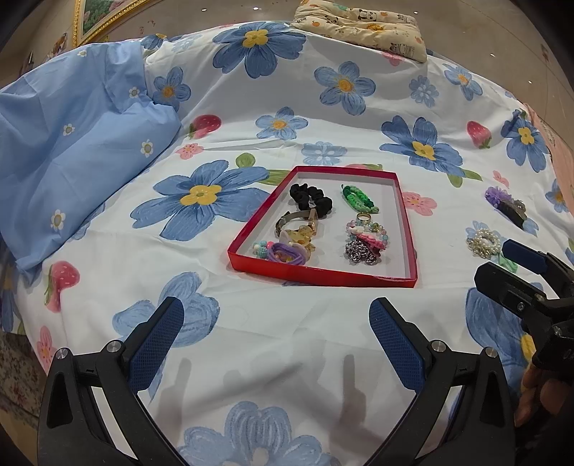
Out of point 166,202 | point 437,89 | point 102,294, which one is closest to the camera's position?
point 102,294

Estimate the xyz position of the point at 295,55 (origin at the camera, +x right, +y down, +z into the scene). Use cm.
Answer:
(5.1, -50.6, 46.6)

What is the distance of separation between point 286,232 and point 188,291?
13.5 cm

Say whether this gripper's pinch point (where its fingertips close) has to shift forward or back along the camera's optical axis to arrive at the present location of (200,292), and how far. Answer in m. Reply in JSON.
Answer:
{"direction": "forward", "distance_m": 0.042}

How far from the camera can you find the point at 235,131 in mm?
586

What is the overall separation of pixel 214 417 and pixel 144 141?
0.636 metres

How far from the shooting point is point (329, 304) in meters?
0.163

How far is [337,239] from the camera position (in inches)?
11.43

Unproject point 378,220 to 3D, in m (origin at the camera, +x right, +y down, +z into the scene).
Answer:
(0.156, -0.024, 0.313)

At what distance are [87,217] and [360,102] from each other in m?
0.767

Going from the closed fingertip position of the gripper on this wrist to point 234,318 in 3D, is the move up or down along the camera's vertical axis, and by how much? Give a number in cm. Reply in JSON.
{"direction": "down", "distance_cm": 2.5}

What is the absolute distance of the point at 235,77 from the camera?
52.3 centimetres

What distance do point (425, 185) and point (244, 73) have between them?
0.562 metres

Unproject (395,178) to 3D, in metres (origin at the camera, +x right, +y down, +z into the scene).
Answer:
(0.228, -0.110, 0.371)

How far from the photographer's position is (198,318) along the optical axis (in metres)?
0.152

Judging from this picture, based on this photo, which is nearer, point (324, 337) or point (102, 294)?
point (324, 337)

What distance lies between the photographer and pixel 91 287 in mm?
220

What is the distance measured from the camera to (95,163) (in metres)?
0.379

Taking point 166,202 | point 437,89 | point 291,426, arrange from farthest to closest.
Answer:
point 437,89 > point 166,202 > point 291,426

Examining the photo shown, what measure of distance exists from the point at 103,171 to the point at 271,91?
0.501m

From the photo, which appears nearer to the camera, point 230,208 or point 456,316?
point 456,316

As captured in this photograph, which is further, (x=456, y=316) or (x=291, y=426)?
(x=456, y=316)

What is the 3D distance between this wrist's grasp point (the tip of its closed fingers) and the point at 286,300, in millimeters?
39

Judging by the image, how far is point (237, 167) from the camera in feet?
1.587

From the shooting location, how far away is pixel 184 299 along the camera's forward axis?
0.173m

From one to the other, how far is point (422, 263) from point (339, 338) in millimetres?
170

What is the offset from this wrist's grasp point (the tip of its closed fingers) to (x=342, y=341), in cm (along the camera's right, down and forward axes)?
(4.5, 3.8, 0.5)
